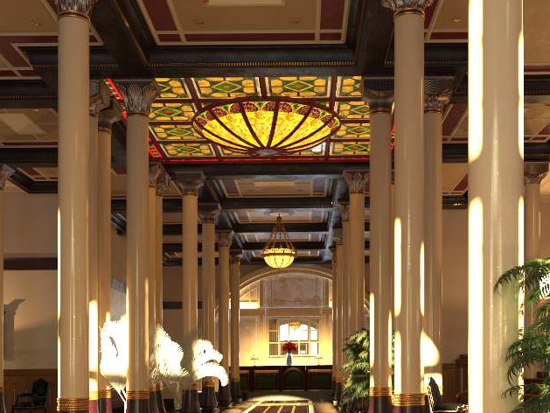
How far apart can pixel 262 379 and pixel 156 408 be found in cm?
1417

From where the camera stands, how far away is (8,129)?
16557 mm

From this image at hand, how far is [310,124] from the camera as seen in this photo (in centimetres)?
1511

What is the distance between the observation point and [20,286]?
20.9 metres

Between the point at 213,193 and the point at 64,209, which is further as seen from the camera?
the point at 213,193

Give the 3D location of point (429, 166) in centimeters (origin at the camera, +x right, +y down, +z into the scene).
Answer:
(248, -63, 1256)

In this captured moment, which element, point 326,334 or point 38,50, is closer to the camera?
point 38,50

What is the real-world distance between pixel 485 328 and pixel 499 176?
3.12 feet

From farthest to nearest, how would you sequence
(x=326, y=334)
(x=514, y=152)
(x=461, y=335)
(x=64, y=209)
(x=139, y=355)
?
(x=326, y=334)
(x=461, y=335)
(x=139, y=355)
(x=64, y=209)
(x=514, y=152)

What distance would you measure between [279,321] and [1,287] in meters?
17.9

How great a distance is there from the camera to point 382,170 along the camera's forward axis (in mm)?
12573

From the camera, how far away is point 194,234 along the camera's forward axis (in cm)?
1826

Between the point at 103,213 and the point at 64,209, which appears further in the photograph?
the point at 103,213

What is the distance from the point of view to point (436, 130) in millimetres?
12683

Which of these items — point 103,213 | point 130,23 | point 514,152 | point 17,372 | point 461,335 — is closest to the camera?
point 514,152

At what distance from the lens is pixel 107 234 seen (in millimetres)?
13457

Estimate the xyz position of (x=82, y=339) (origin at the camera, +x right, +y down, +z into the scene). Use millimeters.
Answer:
(-2226, 1530, 8855)

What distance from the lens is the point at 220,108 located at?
1480cm

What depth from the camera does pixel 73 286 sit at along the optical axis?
8.92m

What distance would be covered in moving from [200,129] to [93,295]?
4625 mm

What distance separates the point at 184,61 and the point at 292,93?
2.53 m

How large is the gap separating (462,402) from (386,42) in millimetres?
13432

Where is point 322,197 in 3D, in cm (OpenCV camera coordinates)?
(135, -24, 2243)
